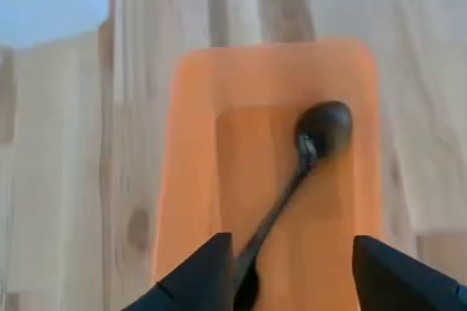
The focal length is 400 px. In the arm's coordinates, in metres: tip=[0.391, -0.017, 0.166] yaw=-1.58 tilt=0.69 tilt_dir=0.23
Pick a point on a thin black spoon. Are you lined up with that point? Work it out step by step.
Thin black spoon: pixel (289, 193)
Spot straight below the gripper: (329, 284)
Offset right in the picture ≈ -0.026 m
Offset up in the picture ≈ 0.063 m
Picture right, in the arm's axes = (cos(yaw), sin(yaw)) = (cos(-1.58), sin(-1.58)) = (-0.009, -1.000)
Picture up, in the arm's axes = (-sin(yaw), cos(yaw)) = (1.000, -0.009)
Move = offset right × picture right + offset up × picture up = -0.026 × (-0.009, -1.000) + 0.063 × (1.000, -0.009) = (0.063, 0.025) m
New position = tip + move = (0.391, -0.017) + (0.063, 0.025) = (0.454, 0.008) m
Distance to move = √(0.063² + 0.025²) = 0.068 m
Lined up (within 0.02 m)? 0.068 ≥ 0.02, so no
